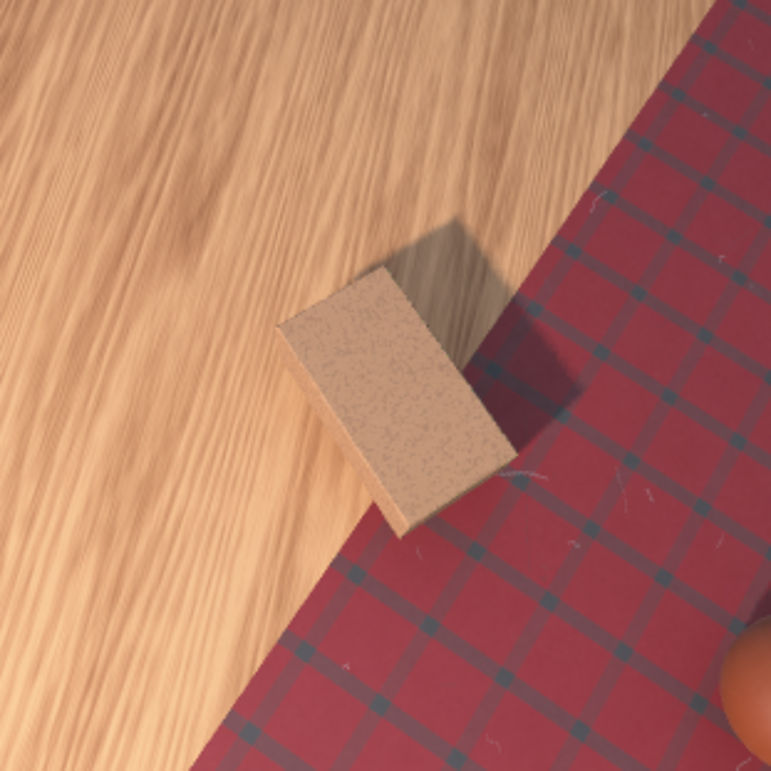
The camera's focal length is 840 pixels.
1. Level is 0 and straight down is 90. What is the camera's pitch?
72°
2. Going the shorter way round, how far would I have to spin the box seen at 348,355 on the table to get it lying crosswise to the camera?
56°
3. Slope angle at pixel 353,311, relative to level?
0°
